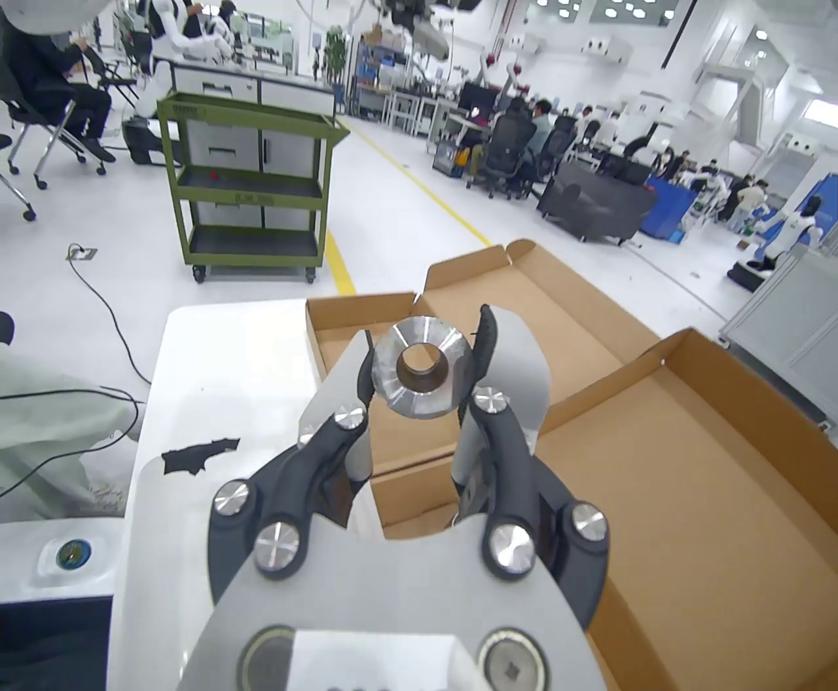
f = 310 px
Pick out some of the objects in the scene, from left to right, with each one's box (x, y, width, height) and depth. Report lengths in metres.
1. black office chair: [121, 31, 31, 46]; 2.733 m
2. green utility cart: [158, 92, 191, 191]; 1.389 m
3. black tape piece: [162, 438, 78, 38]; 0.285 m
4. brown cardboard box: [307, 240, 350, 236]; 0.489 m
5. green potted plant: [321, 26, 25, 58]; 4.416 m
6. computer monitor: [458, 82, 40, 39]; 3.587 m
7. black office chair: [466, 114, 70, 85]; 3.361 m
8. black office chair: [519, 129, 54, 70]; 3.289 m
9. computer monitor: [597, 153, 54, 33]; 2.763 m

